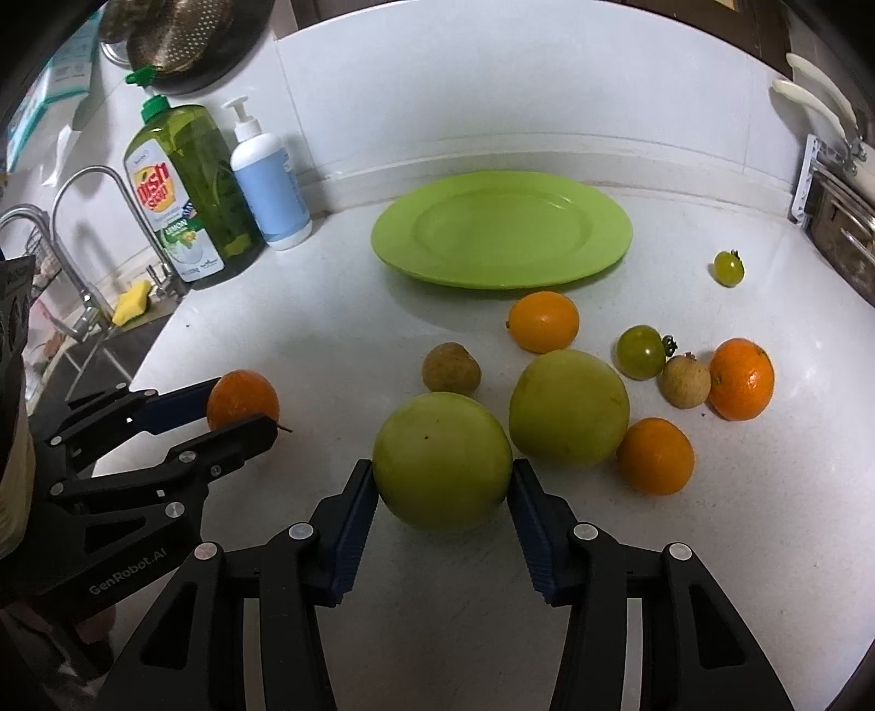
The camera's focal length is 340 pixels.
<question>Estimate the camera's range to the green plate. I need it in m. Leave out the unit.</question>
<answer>0.265</answer>
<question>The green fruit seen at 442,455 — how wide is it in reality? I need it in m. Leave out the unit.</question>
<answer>0.044</answer>
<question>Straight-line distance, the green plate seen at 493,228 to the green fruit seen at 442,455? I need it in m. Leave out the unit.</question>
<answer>0.230</answer>
